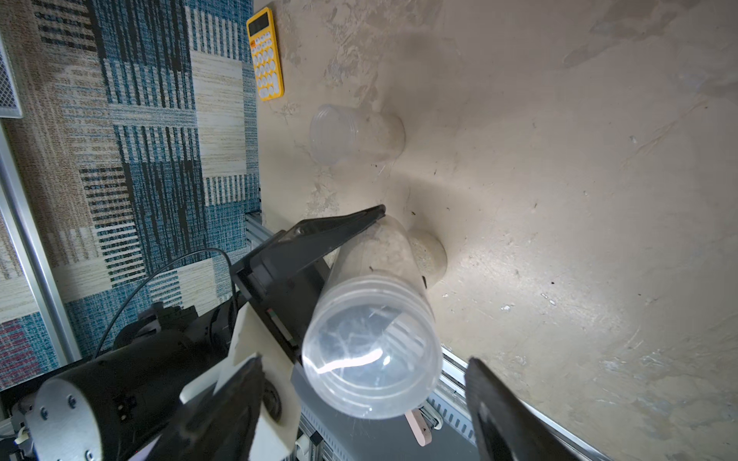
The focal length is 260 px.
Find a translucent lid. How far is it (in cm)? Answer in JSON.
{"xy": [373, 344], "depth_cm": 9.6}
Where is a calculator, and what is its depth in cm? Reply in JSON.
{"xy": [262, 35], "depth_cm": 50.3}
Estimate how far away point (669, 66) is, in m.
0.21
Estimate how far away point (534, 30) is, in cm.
25.7
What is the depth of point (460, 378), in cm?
40.3
